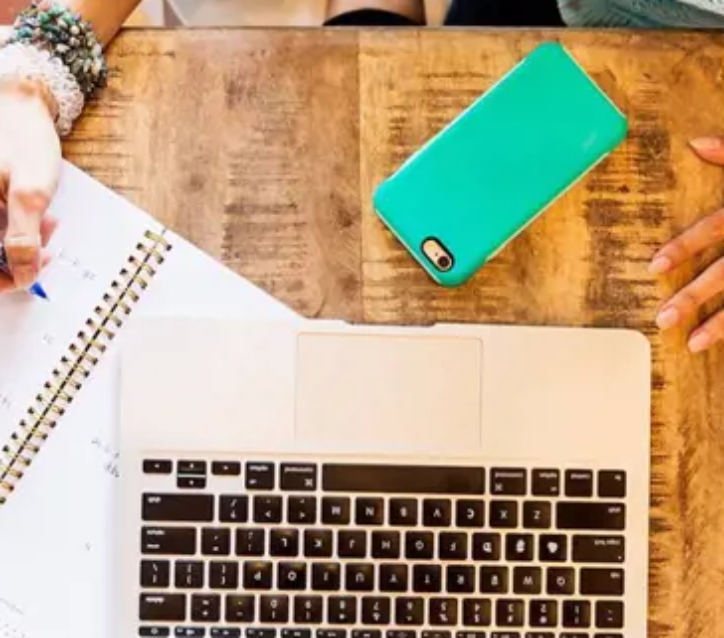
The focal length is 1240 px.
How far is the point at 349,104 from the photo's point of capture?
81 centimetres

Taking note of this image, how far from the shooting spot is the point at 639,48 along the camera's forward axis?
827mm

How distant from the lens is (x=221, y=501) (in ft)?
2.50

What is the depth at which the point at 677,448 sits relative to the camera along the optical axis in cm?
82

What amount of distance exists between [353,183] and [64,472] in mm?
263

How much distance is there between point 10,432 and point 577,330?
37 cm

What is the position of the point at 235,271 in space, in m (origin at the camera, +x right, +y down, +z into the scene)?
(-0.08, -0.03, 0.80)

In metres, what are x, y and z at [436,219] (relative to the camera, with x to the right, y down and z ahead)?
(0.05, -0.06, 0.79)

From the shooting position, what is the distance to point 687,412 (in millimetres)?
822

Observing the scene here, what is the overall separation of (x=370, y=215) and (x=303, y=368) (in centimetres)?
11

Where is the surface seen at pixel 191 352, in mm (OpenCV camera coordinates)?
(-107, 21, 776)

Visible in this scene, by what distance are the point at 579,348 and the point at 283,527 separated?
222 mm

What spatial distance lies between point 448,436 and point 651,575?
0.17 meters

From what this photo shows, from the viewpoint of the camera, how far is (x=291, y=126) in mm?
812

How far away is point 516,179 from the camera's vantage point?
0.80 metres

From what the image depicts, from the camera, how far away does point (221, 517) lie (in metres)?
0.76

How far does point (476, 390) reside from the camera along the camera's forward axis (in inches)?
31.1

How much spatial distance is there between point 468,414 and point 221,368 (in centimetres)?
16
